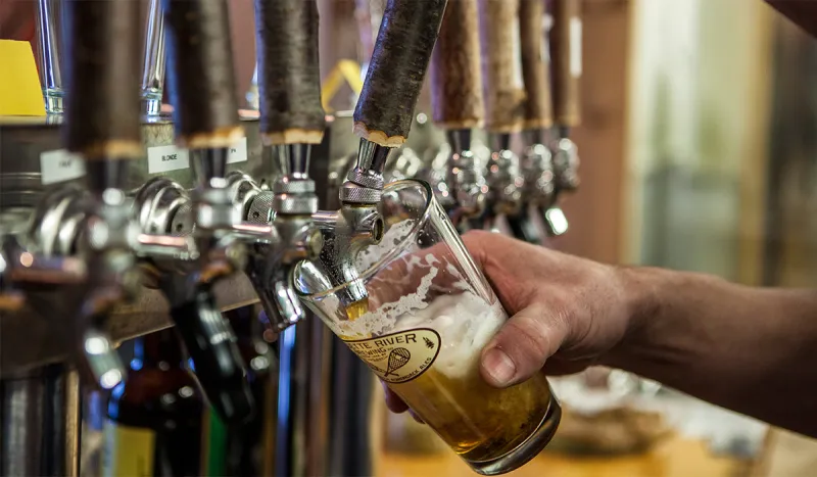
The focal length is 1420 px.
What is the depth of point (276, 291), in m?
0.68
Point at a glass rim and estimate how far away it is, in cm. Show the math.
Pixel: (393, 250)
Opposite edges: (303, 297), (433, 192)
Size in pixels = √((433 − 303)² + (297 − 192)²) = 167 px
Real size ≈ 8.7 cm
Distance = focal length × real size / size in pixels = 1420 × 8.7 / 167 = 74.0 cm
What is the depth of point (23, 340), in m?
0.70
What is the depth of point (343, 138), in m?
0.96
